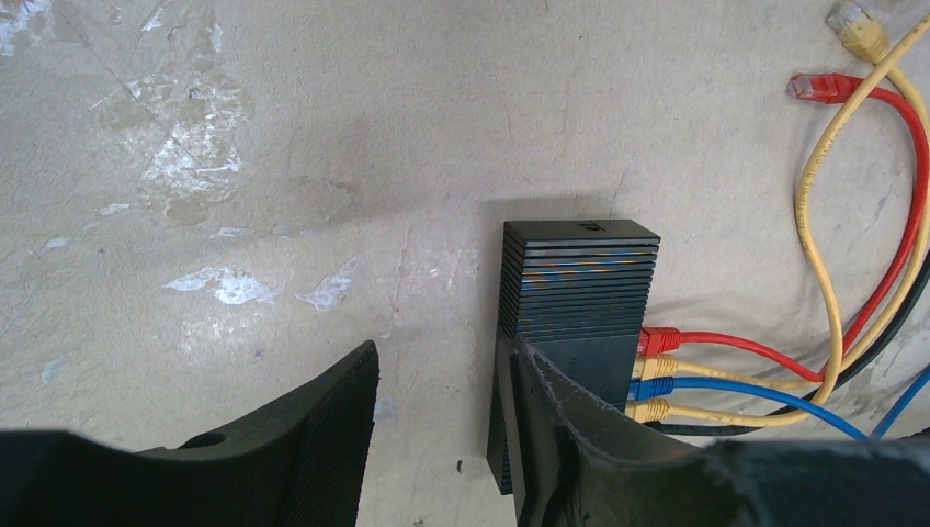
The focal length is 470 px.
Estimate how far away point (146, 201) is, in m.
0.171
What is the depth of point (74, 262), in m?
0.171
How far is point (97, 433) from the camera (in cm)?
19.4
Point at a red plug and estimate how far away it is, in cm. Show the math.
Pixel: (828, 88)
Endpoints: (789, 88), (855, 88)
Apparent size = 855 − 789 = 66 px
Physical size ≈ 3.6 cm
Depth = focal length × physical size / apparent size = 470 × 3.6 / 66 = 25.6 cm
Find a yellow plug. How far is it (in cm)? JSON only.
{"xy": [857, 27], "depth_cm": 24.0}
